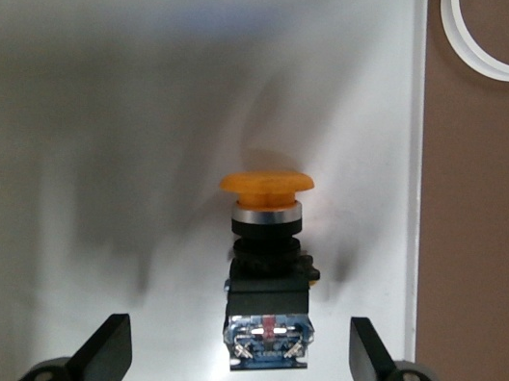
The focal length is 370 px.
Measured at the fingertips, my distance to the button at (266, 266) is 3.4 cm.
